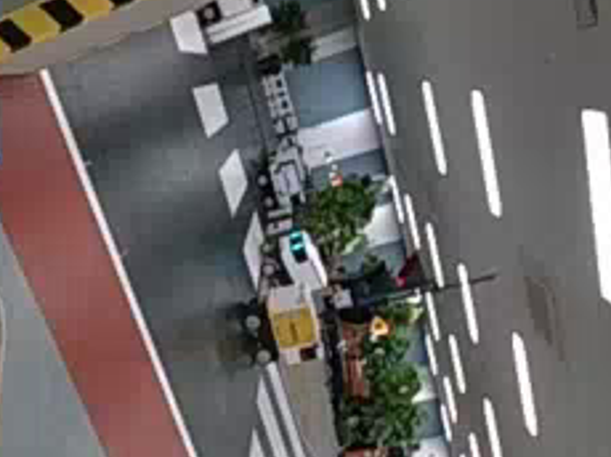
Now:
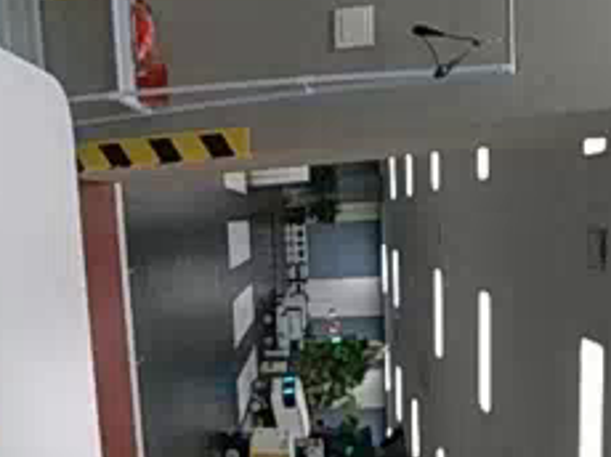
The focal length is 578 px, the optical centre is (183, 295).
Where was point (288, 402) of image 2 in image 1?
[299, 257]
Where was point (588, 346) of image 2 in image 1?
[590, 118]
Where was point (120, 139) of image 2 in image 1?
[9, 13]
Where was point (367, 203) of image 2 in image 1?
[343, 30]
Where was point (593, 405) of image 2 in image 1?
[603, 178]
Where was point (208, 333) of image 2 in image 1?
[199, 210]
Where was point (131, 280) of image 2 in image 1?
[90, 173]
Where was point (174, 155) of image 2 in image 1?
[73, 15]
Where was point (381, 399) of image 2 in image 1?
[396, 232]
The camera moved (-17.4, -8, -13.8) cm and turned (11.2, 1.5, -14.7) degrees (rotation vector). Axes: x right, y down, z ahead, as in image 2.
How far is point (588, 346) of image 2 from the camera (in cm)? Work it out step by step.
Match in image 1: (590, 118)
Lens distortion: small
With the camera's turn undone = (590, 118) rotated by (-11.2, -1.5, 14.7) degrees = (575, 338)
Disparity in x = 575 - 588 = -13 px
Pixels from centre = 575 - 183 = 392 px
Depth = (focal length · move right - pixels from centre · move ahead) / disparity = (578 · (-17.4) - 392 · (-13.8)) / (-13) = (-10057.2 - (-5409.6)) / (-13) = -4647.6 / (-13) = 357.5 cm
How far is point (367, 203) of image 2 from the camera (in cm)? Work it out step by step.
Match in image 1: (343, 30)
Lens distortion: small
With the camera's turn undone = (343, 30) rotated by (-11.2, -1.5, 14.7) degrees = (362, 200)
Disparity in x = 362 - 367 = -5 px, too small to triangulate
Depth by eye ≈ 1201.8 cm
